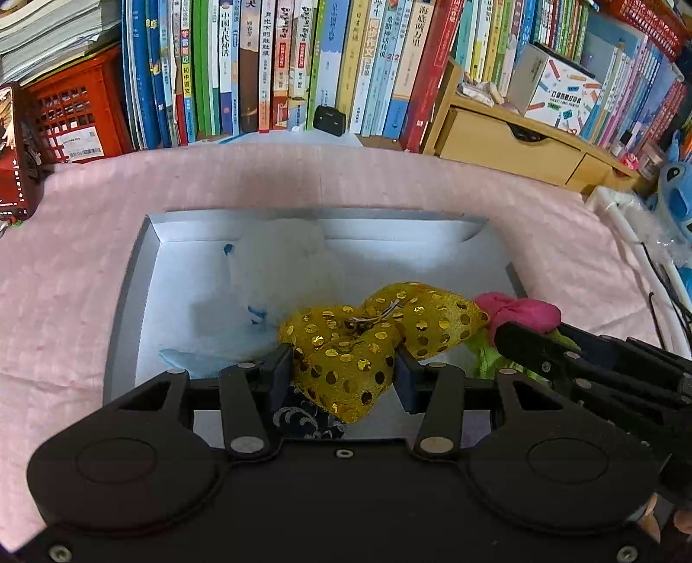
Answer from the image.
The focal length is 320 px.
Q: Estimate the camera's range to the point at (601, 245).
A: 14.0 in
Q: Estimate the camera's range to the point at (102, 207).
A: 10.1 in
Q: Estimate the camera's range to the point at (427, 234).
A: 11.0 in
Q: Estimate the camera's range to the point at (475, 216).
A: 11.2 in
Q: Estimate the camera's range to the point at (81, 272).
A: 8.4 in
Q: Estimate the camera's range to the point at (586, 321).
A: 10.7 in
